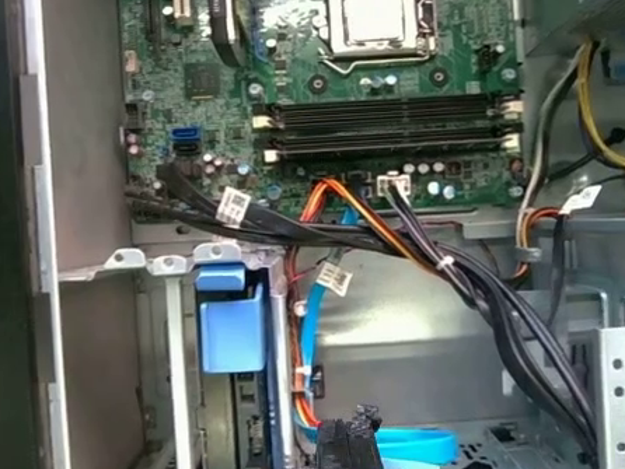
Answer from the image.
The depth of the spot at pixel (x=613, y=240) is 24.7 centimetres.
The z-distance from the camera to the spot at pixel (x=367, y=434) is 15.9 centimetres.
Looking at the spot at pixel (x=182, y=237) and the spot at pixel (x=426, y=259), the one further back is the spot at pixel (x=182, y=237).
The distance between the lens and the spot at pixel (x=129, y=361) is 33.2 centimetres.
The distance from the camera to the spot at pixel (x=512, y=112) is 32.8 centimetres.
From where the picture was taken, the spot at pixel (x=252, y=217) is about 27.7 centimetres away.
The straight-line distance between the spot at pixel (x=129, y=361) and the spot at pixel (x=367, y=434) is 21.5 centimetres.
